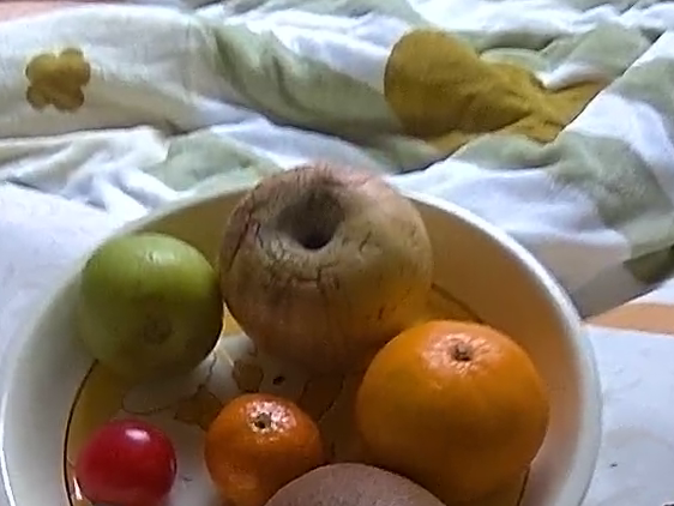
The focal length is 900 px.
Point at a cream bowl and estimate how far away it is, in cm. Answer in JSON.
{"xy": [29, 433], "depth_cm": 28.0}
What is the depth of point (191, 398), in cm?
31.2
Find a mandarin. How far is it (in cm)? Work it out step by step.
Location: (266, 450)
Edge pixels: (212, 480), (304, 412)
Span in pixels = sqrt((304 - 212)^2 + (480 - 412)^2) = 114 px
Actual span ≈ 3.5 cm
Depth = focal length * actual span / span in pixels = 900 * 3.5 / 114 = 27.6 cm
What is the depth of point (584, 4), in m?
0.862
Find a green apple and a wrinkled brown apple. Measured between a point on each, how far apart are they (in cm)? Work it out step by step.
Green apple: at (148, 302), depth ≈ 28.9 cm
Wrinkled brown apple: at (329, 269), depth ≈ 27.7 cm
Gap in the image plane ≈ 6.2 cm
Depth gap = 28.9 - 27.7 = 1.2 cm
Straight-line distance = sqrt(gap in the image plane^2 + depth gap^2) = sqrt(6.2^2 + 1.2^2) = 6.3 cm
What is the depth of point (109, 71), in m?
0.737
